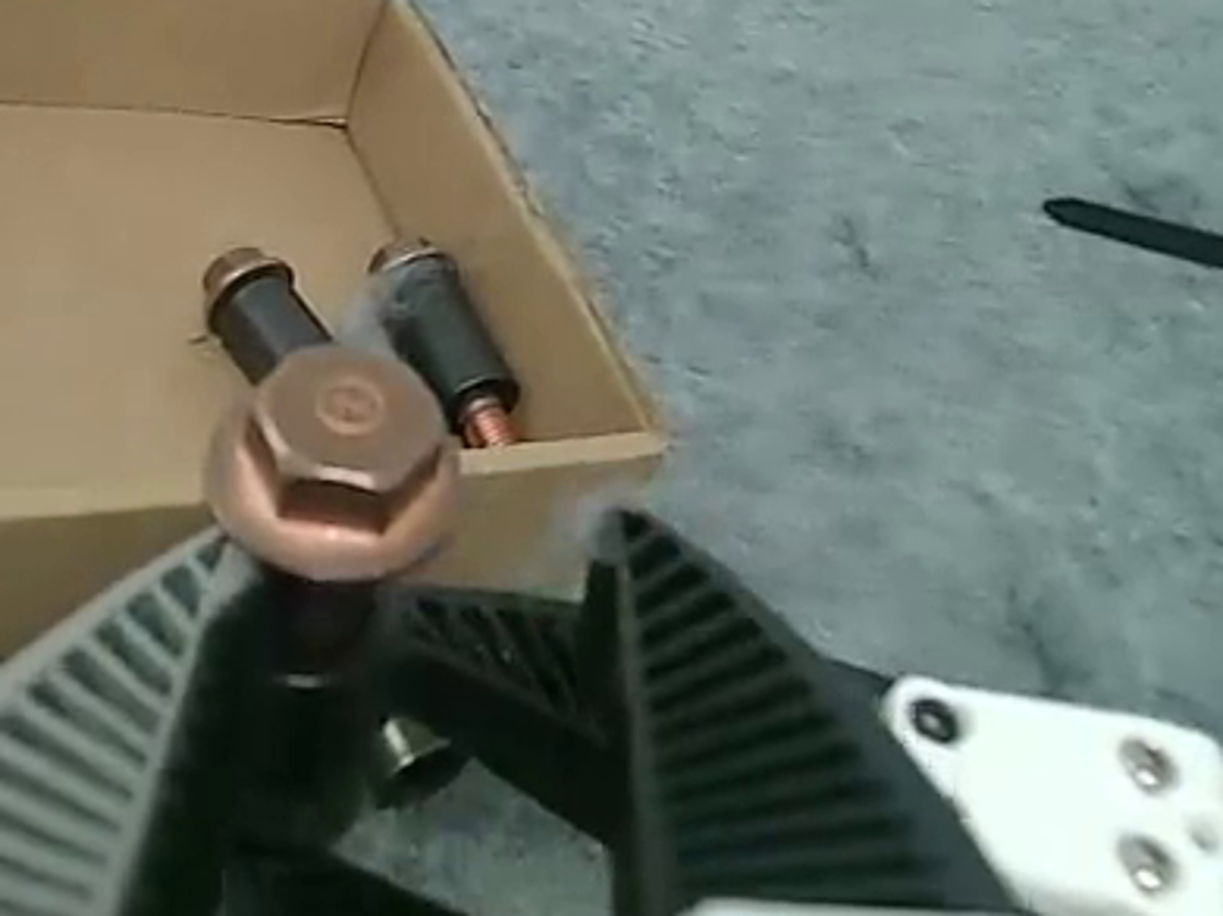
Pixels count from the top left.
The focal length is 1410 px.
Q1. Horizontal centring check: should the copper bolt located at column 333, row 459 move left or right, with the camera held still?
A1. right

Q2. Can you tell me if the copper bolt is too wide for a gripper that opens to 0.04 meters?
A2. no

